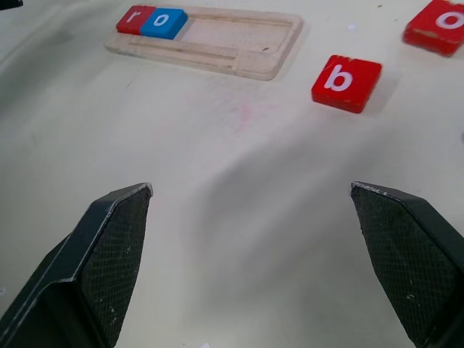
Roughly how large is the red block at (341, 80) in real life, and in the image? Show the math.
Real size ≈ 3.0 cm
Endpoints: (319, 74), (372, 90)
Size in pixels = sqrt((372 - 319)^2 + (90 - 74)^2) = 55 px
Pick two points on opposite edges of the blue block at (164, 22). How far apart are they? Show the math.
Real size ≈ 3.2 cm
Endpoints: (146, 20), (183, 25)
Size in pixels = sqrt((183 - 146)^2 + (25 - 20)^2) = 37 px
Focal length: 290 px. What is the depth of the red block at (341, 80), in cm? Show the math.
Depth = focal length * real size / size in pixels = 290 * 3.0 / 55 = 15.8 cm
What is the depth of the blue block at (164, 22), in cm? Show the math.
Depth = focal length * real size / size in pixels = 290 * 3.2 / 37 = 25.1 cm
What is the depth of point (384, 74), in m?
0.161
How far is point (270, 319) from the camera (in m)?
0.120
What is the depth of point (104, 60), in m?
0.254
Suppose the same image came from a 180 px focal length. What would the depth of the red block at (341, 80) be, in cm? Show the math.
Depth = focal length * real size / size in pixels = 180 * 3.0 / 55 = 9.8 cm
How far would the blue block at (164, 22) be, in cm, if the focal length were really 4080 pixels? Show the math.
Depth = focal length * real size / size in pixels = 4080 * 3.2 / 37 = 352.9 cm
